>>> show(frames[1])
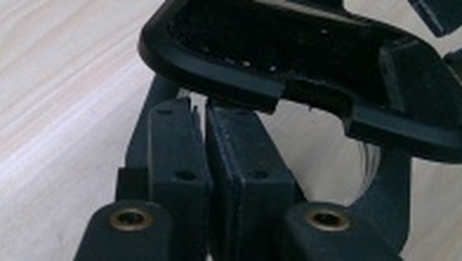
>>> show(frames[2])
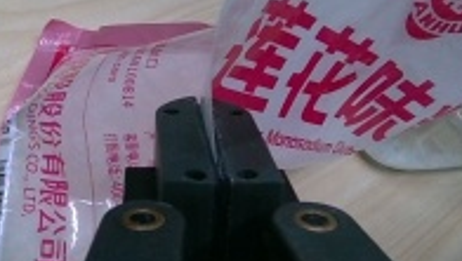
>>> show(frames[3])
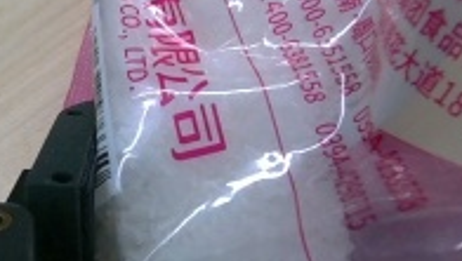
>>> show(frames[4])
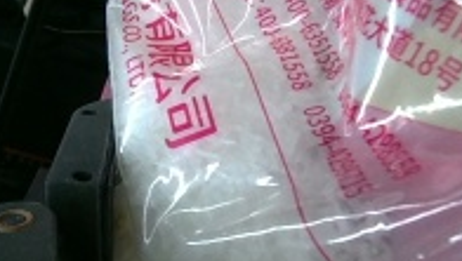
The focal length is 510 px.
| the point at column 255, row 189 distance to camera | 7.9 cm. |
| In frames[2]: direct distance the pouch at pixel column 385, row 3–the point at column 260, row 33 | 2.6 cm. |
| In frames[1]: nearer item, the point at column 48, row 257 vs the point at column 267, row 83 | The point at column 267, row 83. |
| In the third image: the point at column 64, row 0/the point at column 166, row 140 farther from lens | The point at column 64, row 0. |
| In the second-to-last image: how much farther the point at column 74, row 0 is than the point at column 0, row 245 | 9.5 cm. |
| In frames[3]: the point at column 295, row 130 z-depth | 8.6 cm. |
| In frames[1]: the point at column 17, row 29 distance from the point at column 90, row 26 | 3.7 cm. |
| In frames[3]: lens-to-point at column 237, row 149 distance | 8.4 cm. |
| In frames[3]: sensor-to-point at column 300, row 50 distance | 9.5 cm. |
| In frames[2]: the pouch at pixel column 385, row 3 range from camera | 10.9 cm. |
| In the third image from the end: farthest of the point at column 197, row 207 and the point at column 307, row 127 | The point at column 307, row 127. |
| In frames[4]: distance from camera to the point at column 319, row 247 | 7.2 cm. |
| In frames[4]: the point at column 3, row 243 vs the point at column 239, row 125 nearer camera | The point at column 3, row 243. |
